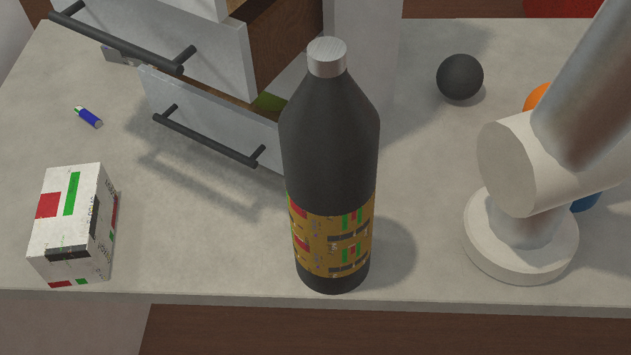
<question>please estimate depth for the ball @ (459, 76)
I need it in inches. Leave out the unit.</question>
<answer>30.3</answer>
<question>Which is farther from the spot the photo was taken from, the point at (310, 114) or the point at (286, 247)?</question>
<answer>point at (286, 247)</answer>
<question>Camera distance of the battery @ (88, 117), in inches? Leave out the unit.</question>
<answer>31.8</answer>
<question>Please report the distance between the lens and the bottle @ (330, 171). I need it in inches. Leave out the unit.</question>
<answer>18.0</answer>
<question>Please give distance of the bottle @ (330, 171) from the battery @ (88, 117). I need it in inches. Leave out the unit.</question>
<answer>19.6</answer>
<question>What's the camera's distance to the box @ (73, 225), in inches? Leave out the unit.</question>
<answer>24.3</answer>
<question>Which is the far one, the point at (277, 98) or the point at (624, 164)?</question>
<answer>point at (277, 98)</answer>
